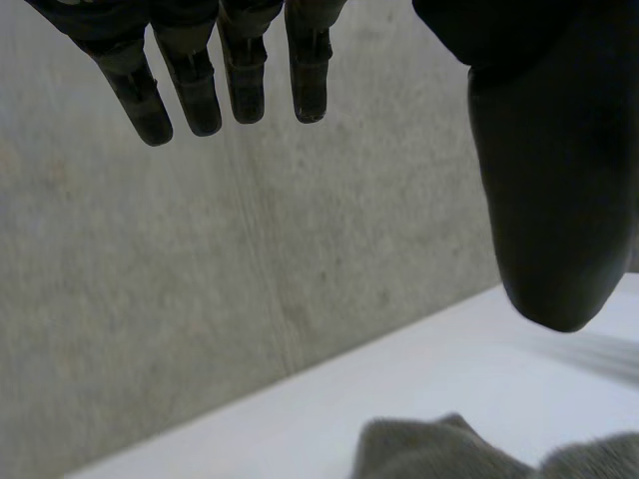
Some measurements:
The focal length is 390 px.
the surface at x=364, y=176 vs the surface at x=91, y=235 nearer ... surface at x=91, y=235
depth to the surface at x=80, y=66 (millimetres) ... 547
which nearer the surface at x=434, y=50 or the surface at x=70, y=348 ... surface at x=70, y=348
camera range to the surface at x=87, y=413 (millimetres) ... 556
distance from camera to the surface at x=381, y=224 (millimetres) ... 758
